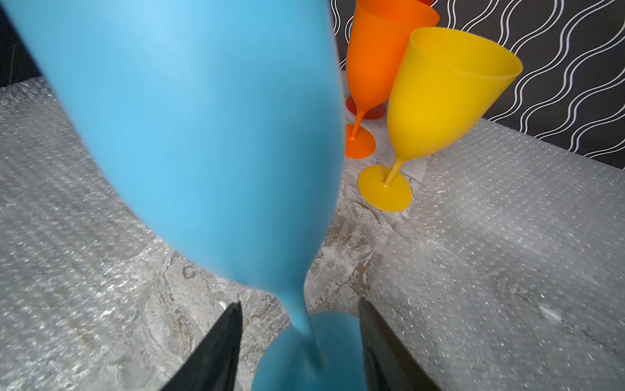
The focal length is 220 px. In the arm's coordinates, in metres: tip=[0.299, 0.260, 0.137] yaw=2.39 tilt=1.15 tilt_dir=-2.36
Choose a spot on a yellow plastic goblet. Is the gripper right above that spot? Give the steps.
Yellow plastic goblet: pixel (456, 72)
Spot straight below the gripper: (306, 317)
Offset right in the image ≈ 0.102 m
Offset up in the image ≈ 0.137 m
Image right, in the arm's axes = (cos(yaw), sin(yaw)) = (cos(2.39), sin(2.39)) = (-0.731, 0.683)
Image up, in the arm's axes = (-sin(yaw), cos(yaw)) = (-0.683, -0.731)
Move = offset right × image right + offset up × image up = 0.102 × (-0.731, 0.683) + 0.137 × (-0.683, -0.731) = (-0.168, -0.030) m
Target = tip + move = (0.299, 0.260) + (-0.168, -0.030) = (0.131, 0.230) m
Length of the move = √((-0.168)² + (-0.030)²) = 0.171 m
Lined up (within 0.02 m)? 0.171 ≥ 0.02, so no
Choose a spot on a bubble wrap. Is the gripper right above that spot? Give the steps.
Bubble wrap: pixel (489, 272)
Spot straight below the gripper: (306, 317)
Offset right in the image ≈ 0.224 m
Offset up in the image ≈ 0.074 m
Image right, in the arm's axes = (cos(yaw), sin(yaw)) = (cos(2.39), sin(2.39)) = (-0.731, 0.683)
Image up, in the arm's axes = (-sin(yaw), cos(yaw)) = (-0.683, -0.731)
Move = offset right × image right + offset up × image up = 0.224 × (-0.731, 0.683) + 0.074 × (-0.683, -0.731) = (-0.214, 0.099) m
Target = tip + move = (0.299, 0.260) + (-0.214, 0.099) = (0.085, 0.359) m
Length of the move = √((-0.214)² + 0.099²) = 0.236 m
Lined up (within 0.02 m)? 0.236 ≥ 0.02, so no
